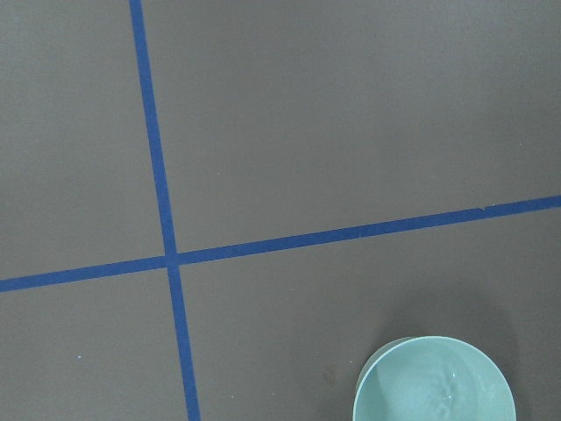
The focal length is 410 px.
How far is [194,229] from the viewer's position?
1.137ft

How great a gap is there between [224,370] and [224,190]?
151mm

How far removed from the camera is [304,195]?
35.0cm

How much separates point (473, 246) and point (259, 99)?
0.224 metres

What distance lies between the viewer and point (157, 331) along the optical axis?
34.1 cm

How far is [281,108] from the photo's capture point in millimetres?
353

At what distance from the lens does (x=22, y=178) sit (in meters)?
0.346

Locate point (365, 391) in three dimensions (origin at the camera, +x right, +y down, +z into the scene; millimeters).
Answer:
(70, 148, 336)

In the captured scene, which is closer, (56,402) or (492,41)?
(56,402)

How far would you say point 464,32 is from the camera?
359 millimetres

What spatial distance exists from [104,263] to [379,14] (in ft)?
1.055

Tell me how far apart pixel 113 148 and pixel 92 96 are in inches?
1.95

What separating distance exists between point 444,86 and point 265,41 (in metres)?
0.162

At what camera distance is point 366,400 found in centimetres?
33.5

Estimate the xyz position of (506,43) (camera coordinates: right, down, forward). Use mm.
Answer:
(200, -150, 359)

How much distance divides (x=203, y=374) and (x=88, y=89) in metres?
0.262

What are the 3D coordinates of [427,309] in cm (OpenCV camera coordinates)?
(12.5, 8.3, 34.7)

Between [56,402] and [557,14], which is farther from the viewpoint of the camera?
[557,14]

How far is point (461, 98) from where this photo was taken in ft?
1.169

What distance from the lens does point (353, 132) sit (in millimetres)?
353
